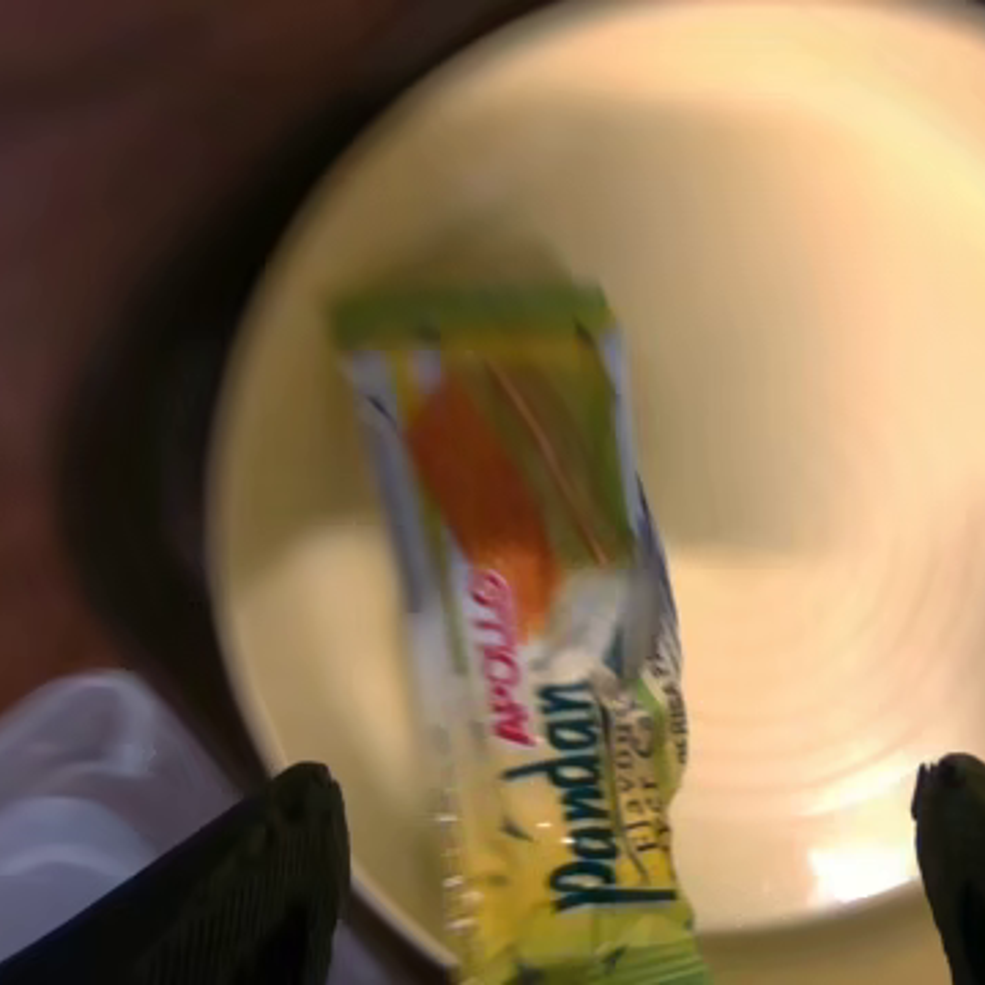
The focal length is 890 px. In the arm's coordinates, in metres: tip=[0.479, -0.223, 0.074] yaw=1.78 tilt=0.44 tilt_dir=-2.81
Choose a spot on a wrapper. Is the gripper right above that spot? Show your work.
Wrapper: pixel (521, 658)
Going straight down, the gripper lands at: (637, 668)
Offset right in the picture ≈ -0.021 m
Offset up in the picture ≈ 0.002 m
Picture right, in the arm's axes = (cos(yaw), sin(yaw)) = (cos(1.78), sin(1.78)) = (-0.208, 0.978)
Picture up, in the arm's axes = (-sin(yaw), cos(yaw)) = (-0.978, -0.208)
Move = offset right · picture right + offset up · picture up = -0.021 · (-0.208, 0.978) + 0.002 · (-0.978, -0.208) = (0.002, -0.021) m
Goal = tip + move = (0.479, -0.223) + (0.002, -0.021) = (0.481, -0.244) m
Length of the move = √(0.002² + (-0.021)²) = 0.021 m
Lined up (within 0.02 m)? 0.021 ≥ 0.02, so no
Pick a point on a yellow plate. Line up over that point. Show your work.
Yellow plate: pixel (975, 493)
Going straight down, the gripper lands at: (637, 668)
Offset right in the picture ≈ 0.063 m
Offset up in the picture ≈ 0.033 m
Picture right, in the arm's axes = (cos(yaw), sin(yaw)) = (cos(1.78), sin(1.78)) = (-0.208, 0.978)
Picture up, in the arm's axes = (-sin(yaw), cos(yaw)) = (-0.978, -0.208)
Move = offset right · picture right + offset up · picture up = 0.063 · (-0.208, 0.978) + 0.033 · (-0.978, -0.208) = (-0.045, 0.055) m
Goal = tip + move = (0.479, -0.223) + (-0.045, 0.055) = (0.434, -0.168) m
Length of the move = √((-0.045)² + 0.055²) = 0.071 m
Lined up already (within 0.02 m)? 0.071 ≥ 0.02, so no
